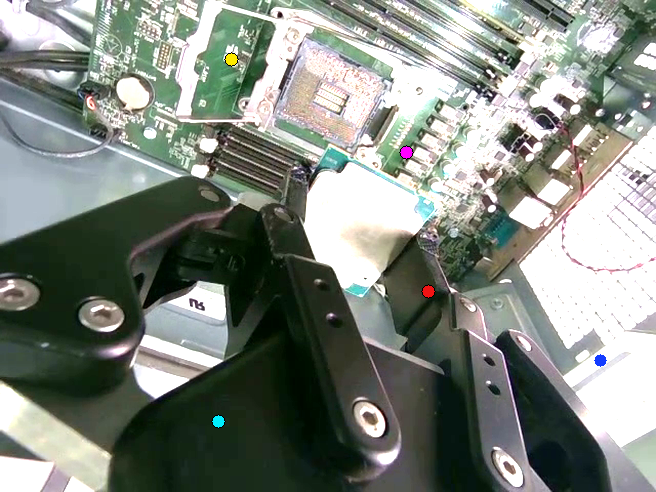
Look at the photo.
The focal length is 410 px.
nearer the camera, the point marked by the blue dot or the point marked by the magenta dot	point marked by the blue dot
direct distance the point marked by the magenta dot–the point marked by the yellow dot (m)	0.126
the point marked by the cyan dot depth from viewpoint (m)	0.061
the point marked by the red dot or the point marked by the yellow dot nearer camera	point marked by the red dot
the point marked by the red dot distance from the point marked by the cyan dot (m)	0.084
